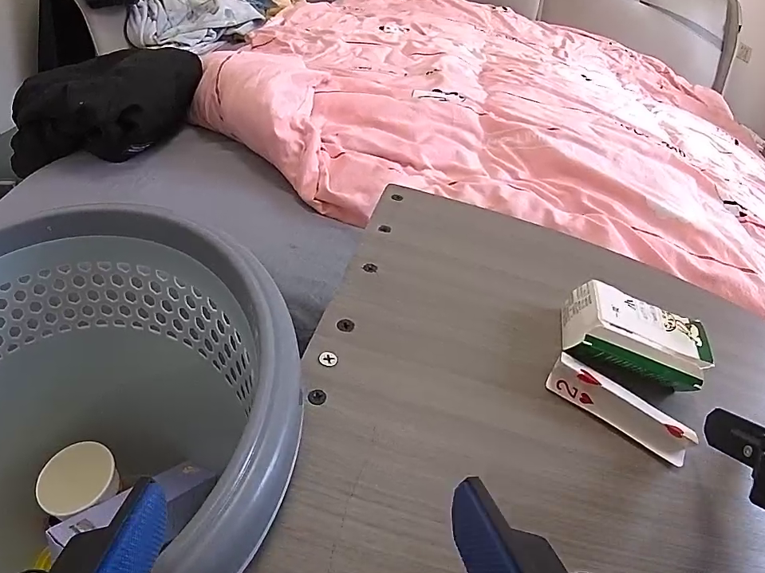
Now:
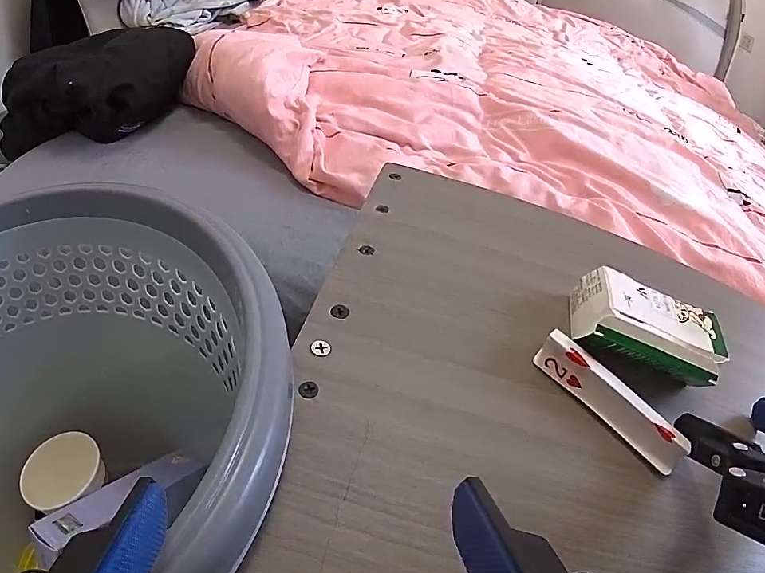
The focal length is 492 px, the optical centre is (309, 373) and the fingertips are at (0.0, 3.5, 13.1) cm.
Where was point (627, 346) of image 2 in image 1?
[615, 354]
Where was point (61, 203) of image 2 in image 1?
[76, 222]
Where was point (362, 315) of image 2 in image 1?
[366, 328]
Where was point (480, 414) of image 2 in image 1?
[482, 420]
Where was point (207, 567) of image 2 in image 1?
[218, 565]
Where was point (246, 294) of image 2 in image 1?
[259, 308]
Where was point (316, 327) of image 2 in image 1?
[323, 339]
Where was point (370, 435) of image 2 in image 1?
[375, 438]
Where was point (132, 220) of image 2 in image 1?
[145, 238]
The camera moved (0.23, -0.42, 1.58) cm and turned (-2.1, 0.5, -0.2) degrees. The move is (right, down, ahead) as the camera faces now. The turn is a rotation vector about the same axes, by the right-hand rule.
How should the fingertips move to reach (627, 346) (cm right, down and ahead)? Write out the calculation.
In image 1: (615, 354)
Lens distortion: too large to triangulate
Depth by eye ≈ 18.7 cm
Right of the camera ≈ 14.3 cm
Down from the camera ≈ -1.2 cm
From the fingertips = (right, down, depth) − fingertips = (14.3, -1.2, 18.7) − (0.0, 3.5, 13.1) = (14.3, -4.7, 5.6) cm
Between the fingers? no
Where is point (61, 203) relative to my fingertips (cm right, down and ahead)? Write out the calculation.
In image 1: (76, 222)
Lens distortion: too large to triangulate
Depth by eye ≈ 23.9 cm
Right of the camera ≈ -13.9 cm
Down from the camera ≈ -9.6 cm
From the fingertips = (right, down, depth) − fingertips = (-13.9, -9.6, 23.9) − (0.0, 3.5, 13.1) = (-13.9, -13.1, 10.8) cm
Between the fingers? no
